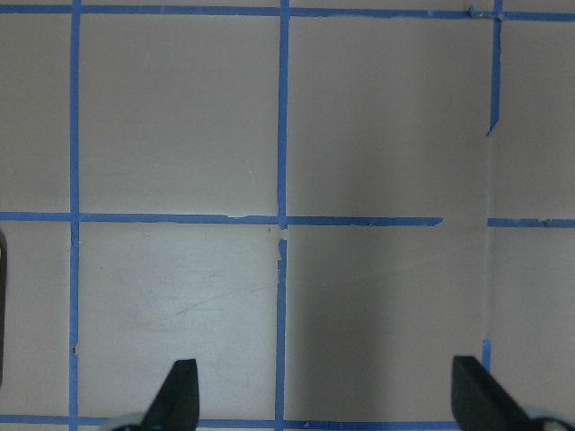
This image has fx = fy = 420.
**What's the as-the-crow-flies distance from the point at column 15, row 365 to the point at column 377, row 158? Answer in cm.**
48.7 centimeters

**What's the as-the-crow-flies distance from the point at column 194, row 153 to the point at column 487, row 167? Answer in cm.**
33.8 centimeters

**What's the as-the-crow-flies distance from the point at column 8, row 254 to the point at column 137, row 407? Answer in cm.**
23.3 centimeters

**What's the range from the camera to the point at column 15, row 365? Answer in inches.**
19.1 inches

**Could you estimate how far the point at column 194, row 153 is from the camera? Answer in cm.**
48.0 centimeters

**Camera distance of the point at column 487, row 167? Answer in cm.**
48.0 centimeters

